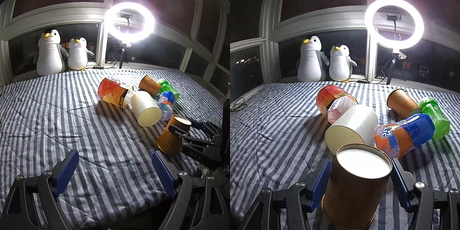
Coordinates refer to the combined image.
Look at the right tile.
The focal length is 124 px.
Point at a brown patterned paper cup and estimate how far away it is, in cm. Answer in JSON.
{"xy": [355, 192], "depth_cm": 9.0}
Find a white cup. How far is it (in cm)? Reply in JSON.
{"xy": [353, 128], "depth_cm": 18.0}
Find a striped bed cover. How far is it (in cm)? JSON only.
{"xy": [269, 134], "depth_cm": 26.3}
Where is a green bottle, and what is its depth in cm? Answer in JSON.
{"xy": [435, 116], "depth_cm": 25.4}
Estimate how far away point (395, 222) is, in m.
0.127
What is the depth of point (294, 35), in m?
0.535
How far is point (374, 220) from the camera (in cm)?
13.2
